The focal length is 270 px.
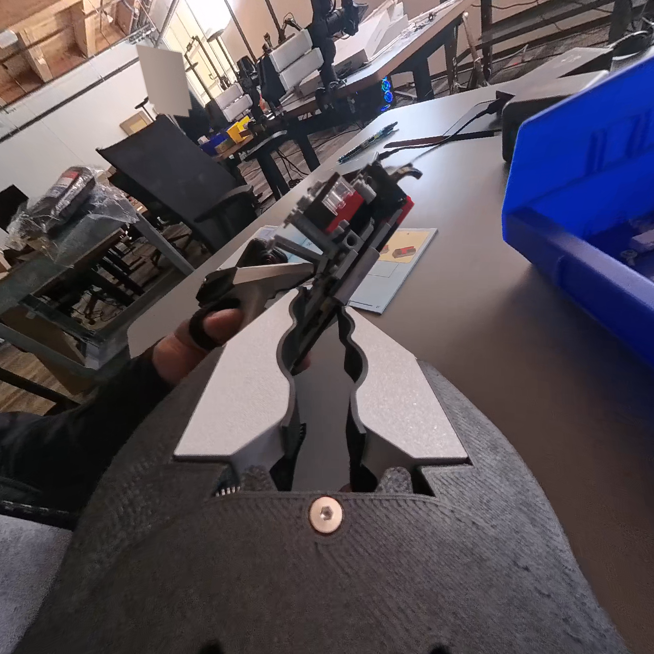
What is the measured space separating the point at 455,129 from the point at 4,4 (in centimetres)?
603.0

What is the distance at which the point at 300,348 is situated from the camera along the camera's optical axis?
14.3cm

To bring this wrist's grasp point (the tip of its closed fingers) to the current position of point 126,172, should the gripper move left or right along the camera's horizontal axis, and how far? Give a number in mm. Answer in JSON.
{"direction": "left", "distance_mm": 682}

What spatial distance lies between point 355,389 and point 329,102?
4.661 feet

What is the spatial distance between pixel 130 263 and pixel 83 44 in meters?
3.733

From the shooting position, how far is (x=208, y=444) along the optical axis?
66mm

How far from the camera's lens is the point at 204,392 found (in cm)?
7.9

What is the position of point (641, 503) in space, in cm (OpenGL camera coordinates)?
(14.0, -7.9, -12.2)

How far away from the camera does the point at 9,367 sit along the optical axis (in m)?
3.620

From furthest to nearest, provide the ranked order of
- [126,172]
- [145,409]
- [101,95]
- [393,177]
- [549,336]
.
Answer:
1. [101,95]
2. [126,172]
3. [145,409]
4. [549,336]
5. [393,177]

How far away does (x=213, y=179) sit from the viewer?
3.982 feet

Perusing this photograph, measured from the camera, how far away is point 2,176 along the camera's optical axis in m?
4.342

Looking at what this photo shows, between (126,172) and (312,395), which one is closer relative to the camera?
(312,395)

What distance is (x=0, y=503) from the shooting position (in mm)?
206

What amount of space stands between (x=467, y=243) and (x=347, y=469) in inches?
9.18

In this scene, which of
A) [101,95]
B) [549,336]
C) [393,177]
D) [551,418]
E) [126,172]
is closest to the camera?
[393,177]

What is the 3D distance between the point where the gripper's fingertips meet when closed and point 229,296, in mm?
74

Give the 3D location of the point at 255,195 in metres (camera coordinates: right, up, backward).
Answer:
(-0.963, 1.789, -3.719)

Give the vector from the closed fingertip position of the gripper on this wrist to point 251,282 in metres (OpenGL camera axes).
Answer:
(-0.045, 0.013, -0.017)

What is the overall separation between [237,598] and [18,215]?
2063mm

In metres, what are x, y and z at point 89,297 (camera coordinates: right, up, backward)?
(-3.087, 0.383, -3.570)

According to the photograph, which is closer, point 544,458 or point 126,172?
point 544,458

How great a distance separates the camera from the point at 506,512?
56 mm

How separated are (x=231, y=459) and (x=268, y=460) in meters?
0.010

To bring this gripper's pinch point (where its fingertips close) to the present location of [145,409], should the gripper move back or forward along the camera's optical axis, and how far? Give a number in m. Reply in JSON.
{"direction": "forward", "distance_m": 0.109}

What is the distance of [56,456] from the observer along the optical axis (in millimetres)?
267

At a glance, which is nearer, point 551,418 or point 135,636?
point 135,636
